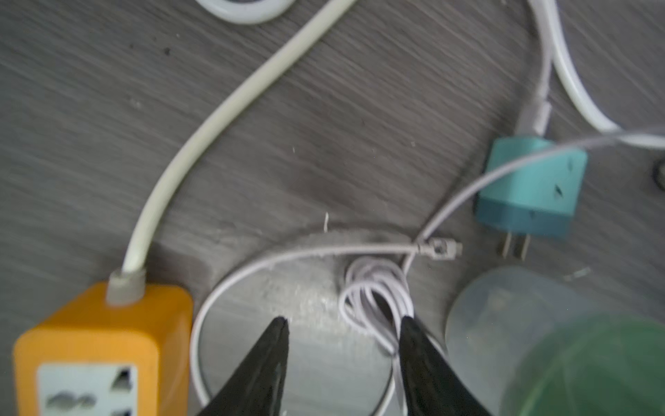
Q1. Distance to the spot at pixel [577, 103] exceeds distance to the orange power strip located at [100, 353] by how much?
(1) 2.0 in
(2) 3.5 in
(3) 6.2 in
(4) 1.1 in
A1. 1

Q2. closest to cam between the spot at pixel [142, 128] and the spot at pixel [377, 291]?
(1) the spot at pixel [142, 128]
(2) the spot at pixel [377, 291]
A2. 1

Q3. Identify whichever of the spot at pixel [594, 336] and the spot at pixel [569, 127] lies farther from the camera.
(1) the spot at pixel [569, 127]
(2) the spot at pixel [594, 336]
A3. 1

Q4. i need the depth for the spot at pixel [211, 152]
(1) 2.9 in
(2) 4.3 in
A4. 2

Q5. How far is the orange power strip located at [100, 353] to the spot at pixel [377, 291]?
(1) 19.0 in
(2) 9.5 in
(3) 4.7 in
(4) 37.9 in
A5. 3

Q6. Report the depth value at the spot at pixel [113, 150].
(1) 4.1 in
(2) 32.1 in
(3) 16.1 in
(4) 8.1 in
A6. 1

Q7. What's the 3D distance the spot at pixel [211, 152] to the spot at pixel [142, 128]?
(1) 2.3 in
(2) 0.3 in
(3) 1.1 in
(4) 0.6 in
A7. 3

